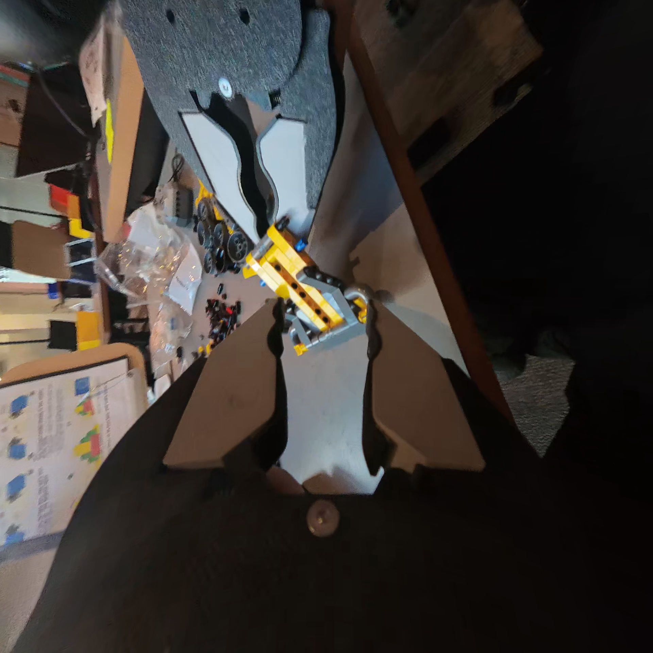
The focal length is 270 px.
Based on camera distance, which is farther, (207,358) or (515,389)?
(515,389)

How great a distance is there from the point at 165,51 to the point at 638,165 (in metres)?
0.244

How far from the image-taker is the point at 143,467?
2.41 inches

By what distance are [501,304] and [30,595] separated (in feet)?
2.379

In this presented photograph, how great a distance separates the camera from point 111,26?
0.417 metres

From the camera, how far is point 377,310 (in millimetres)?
119

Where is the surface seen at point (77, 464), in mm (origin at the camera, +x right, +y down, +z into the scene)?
(-426, 235, 469)

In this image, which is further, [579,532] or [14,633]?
[14,633]

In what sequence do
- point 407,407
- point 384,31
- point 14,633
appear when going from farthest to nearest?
1. point 384,31
2. point 14,633
3. point 407,407

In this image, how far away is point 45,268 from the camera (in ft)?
5.056

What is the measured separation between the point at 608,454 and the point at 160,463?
36.7 cm

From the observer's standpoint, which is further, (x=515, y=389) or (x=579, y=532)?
(x=515, y=389)

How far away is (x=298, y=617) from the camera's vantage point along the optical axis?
0.039 meters

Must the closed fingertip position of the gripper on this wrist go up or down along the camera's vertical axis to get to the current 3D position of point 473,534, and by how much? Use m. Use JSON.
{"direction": "down", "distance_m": 0.051}

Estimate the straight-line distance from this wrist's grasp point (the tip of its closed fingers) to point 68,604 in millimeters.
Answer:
130

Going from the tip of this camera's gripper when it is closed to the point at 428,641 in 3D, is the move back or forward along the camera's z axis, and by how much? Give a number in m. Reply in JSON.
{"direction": "back", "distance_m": 0.115}

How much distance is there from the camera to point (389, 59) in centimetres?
91.6

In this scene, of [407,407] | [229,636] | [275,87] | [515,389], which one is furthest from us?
[515,389]

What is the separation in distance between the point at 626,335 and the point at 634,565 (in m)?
0.155

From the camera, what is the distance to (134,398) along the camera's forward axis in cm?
50.4

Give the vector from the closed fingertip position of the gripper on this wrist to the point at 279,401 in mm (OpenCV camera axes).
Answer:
(-13, 36, -75)

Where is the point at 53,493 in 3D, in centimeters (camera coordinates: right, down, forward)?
(-44.8, 27.4, 45.1)

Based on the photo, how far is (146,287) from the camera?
492mm

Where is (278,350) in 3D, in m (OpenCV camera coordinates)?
(-0.019, 0.010, 0.109)

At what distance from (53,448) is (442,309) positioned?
661mm

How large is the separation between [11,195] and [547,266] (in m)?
7.945

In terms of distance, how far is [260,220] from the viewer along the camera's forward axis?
0.175m
